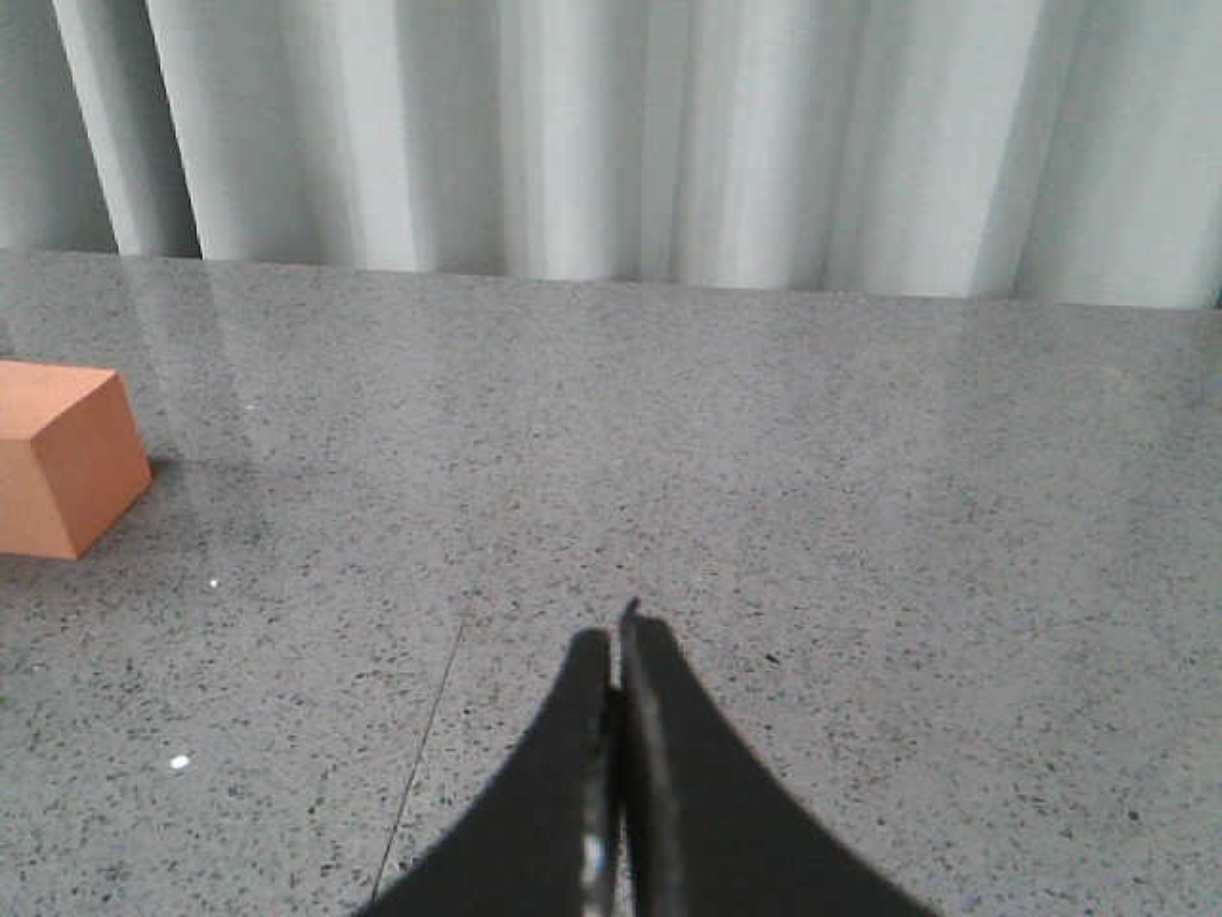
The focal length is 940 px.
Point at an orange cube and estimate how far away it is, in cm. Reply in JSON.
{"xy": [73, 467], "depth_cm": 39.9}
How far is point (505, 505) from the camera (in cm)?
44.3
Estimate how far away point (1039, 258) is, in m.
0.67
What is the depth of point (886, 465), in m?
0.48
